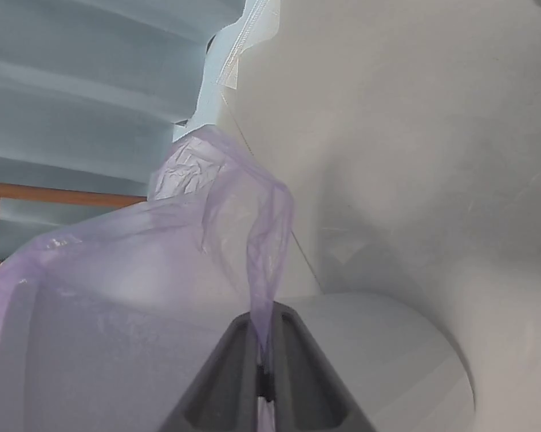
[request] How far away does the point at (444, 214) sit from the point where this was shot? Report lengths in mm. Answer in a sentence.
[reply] The range from the camera to the point at (444, 214) is 203 millimetres.
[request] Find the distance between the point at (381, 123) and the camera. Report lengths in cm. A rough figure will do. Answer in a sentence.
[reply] The distance between the lens and the point at (381, 123) is 25 centimetres.
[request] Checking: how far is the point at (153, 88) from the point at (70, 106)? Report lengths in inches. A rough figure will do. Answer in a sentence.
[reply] As the crow flies, the point at (153, 88) to the point at (70, 106) is 7 inches.
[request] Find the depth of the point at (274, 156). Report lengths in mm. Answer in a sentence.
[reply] The depth of the point at (274, 156) is 382 millimetres.
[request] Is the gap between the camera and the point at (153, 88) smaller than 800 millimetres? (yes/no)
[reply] yes
